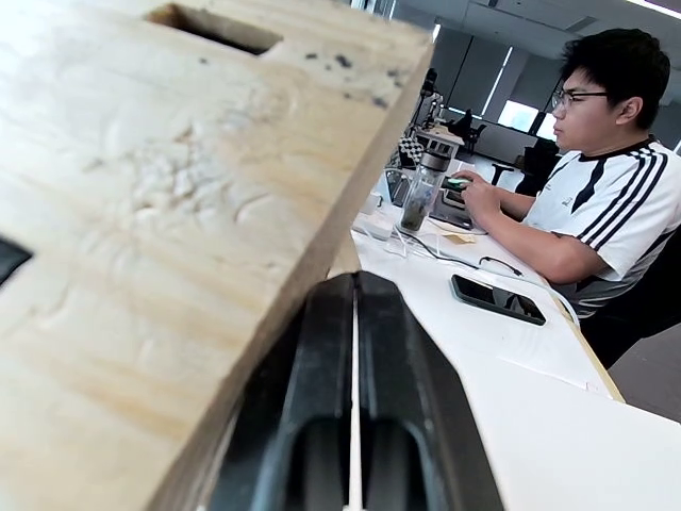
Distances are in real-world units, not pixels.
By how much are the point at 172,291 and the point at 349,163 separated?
44 millimetres

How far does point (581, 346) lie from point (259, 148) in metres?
0.640

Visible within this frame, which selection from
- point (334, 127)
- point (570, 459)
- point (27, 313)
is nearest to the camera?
point (27, 313)

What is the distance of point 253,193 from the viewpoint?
6.7cm

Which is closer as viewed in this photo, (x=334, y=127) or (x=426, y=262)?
(x=334, y=127)

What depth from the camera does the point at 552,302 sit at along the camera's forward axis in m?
0.659

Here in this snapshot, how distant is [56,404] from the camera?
50 millimetres

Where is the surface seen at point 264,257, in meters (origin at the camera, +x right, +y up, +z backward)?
(-0.016, 0.003, -0.063)

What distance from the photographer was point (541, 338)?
532 mm

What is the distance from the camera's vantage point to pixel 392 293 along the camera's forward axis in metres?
0.079

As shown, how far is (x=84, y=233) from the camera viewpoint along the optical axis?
61mm

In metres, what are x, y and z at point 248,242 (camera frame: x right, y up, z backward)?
(-0.019, 0.006, -0.064)

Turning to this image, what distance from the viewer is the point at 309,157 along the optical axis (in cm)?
7.2

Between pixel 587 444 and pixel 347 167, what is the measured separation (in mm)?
446

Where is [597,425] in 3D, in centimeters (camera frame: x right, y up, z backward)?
(30.1, -18.5, -38.7)

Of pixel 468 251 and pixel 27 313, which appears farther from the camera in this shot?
pixel 468 251

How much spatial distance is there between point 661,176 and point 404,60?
3.112 feet

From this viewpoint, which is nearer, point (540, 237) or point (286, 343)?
point (286, 343)

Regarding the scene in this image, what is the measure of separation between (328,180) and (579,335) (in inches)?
26.09

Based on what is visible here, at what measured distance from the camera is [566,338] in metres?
0.551

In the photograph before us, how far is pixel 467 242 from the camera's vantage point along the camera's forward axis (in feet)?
2.763

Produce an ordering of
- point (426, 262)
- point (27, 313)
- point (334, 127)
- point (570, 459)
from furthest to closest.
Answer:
point (426, 262) → point (570, 459) → point (334, 127) → point (27, 313)

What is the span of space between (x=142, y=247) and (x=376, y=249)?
609mm
